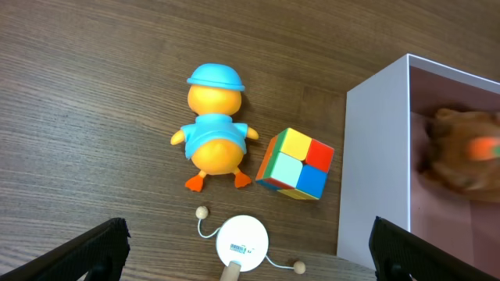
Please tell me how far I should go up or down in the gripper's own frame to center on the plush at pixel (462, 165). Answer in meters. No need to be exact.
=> Move the gripper 0.06 m down.
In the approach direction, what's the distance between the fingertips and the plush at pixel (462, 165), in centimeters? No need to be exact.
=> About 15 cm.
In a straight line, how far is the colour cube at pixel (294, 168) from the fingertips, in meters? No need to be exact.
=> About 0.13 m.
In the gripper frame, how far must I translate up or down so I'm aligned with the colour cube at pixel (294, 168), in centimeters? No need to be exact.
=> You'd move 5 cm down.
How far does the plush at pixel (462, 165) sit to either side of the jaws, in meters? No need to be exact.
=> About 0.22 m right.
